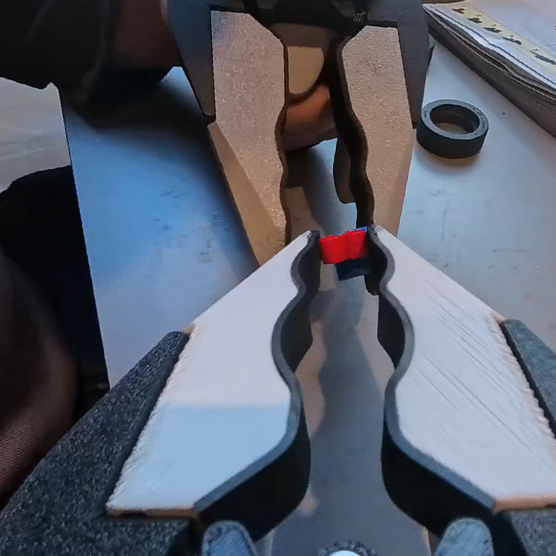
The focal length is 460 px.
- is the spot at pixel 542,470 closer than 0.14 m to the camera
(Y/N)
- Y
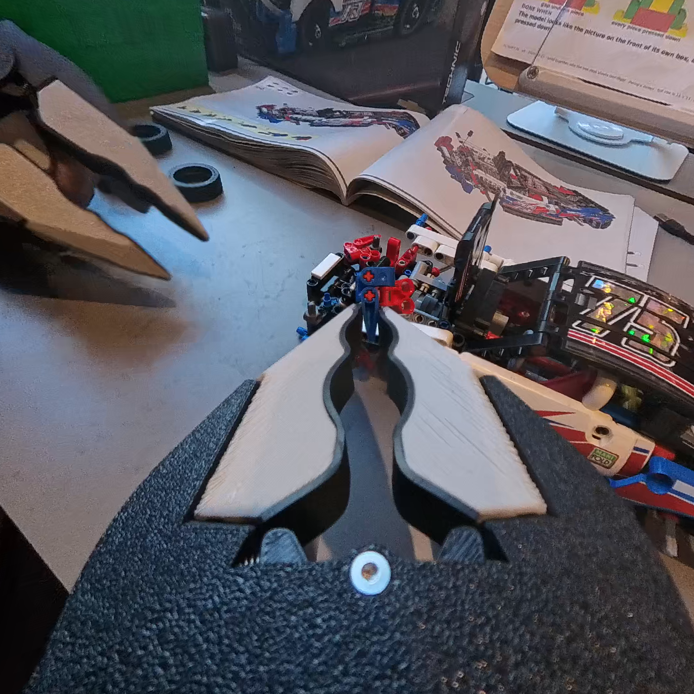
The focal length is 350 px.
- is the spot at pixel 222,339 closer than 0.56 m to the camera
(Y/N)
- Y
